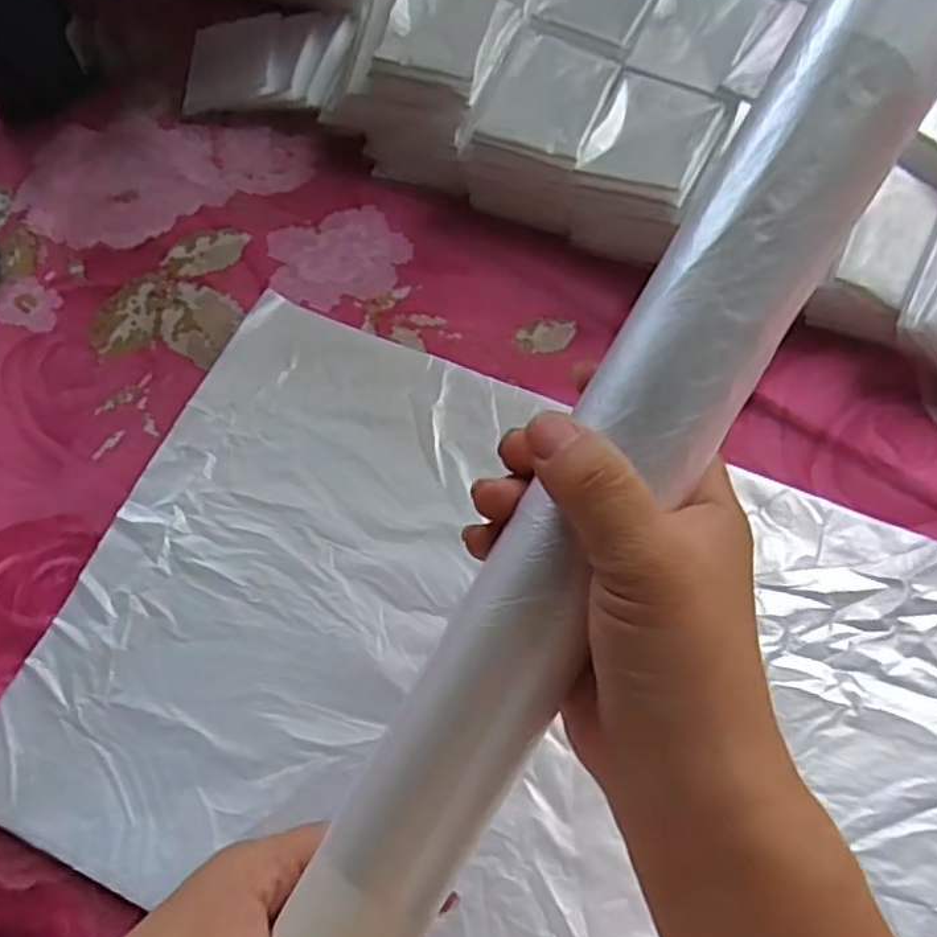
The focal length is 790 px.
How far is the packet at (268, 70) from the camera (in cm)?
53.3
